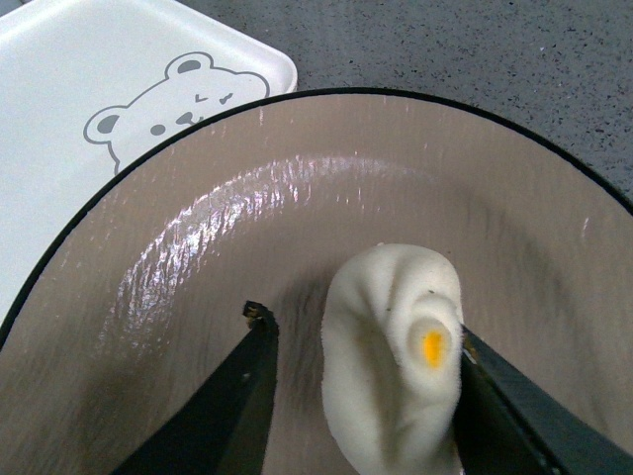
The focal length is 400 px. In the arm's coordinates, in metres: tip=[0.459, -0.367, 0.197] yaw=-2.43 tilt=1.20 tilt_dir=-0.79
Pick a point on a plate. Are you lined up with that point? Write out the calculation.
Plate: at (251, 205)
Where the gripper would land if it went straight down: (350, 326)
Offset right in the image ≈ -0.040 m
Offset up in the image ≈ 0.068 m
Image right, in the arm's axes = (cos(yaw), sin(yaw)) = (cos(-2.43), sin(-2.43)) = (-0.757, -0.653)
Image up, in the arm's axes = (-sin(yaw), cos(yaw)) = (0.653, -0.757)
Move = offset right × image right + offset up × image up = -0.040 × (-0.757, -0.653) + 0.068 × (0.653, -0.757) = (0.075, -0.025) m
New position = tip + move = (0.459, -0.367) + (0.075, -0.025) = (0.534, -0.392) m
Distance to move = √(0.075² + (-0.025)²) = 0.079 m
Lined up (within 0.02 m)? 0.079 ≥ 0.02, so no
